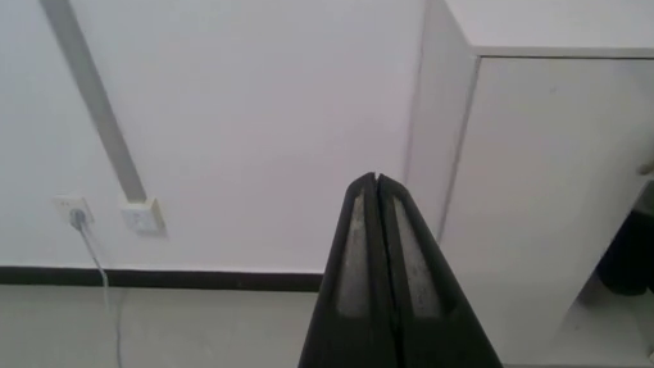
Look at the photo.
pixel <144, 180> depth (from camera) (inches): 33.1
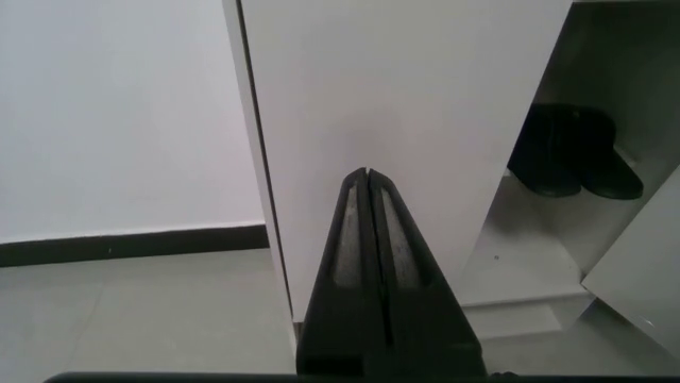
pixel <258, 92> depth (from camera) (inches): 9.6
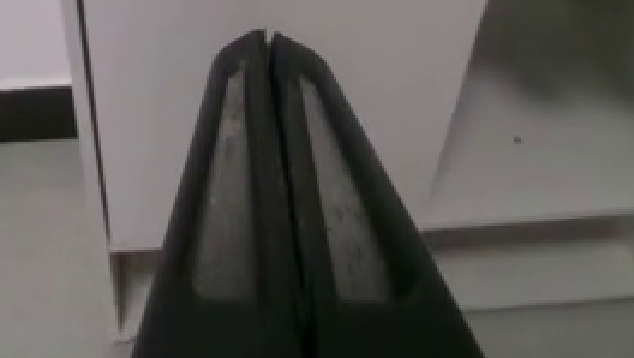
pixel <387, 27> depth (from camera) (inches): 17.8
